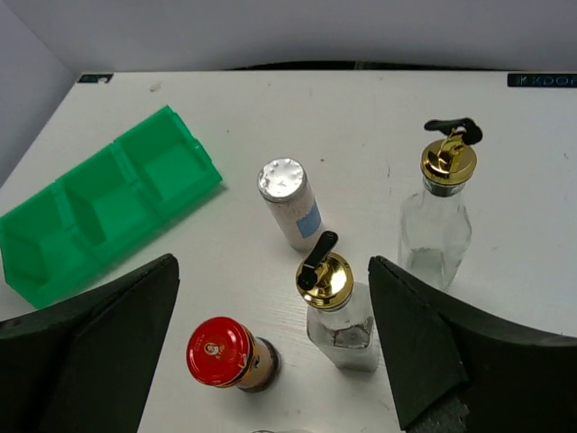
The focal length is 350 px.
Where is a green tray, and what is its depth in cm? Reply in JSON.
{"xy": [113, 202], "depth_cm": 66.4}
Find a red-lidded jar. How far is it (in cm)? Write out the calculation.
Pixel: (227, 356)
Endpoints: (227, 387), (240, 324)
Apparent size = sqrt((240 - 227)^2 + (387 - 324)^2) = 64 px
True size ≈ 6.1 cm
Depth = focal length * true size / apparent size = 350 * 6.1 / 64 = 33.4 cm
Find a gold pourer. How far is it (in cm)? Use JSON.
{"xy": [325, 281], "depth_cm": 20.9}
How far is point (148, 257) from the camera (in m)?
0.588
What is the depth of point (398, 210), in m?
0.520
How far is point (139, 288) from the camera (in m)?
0.108
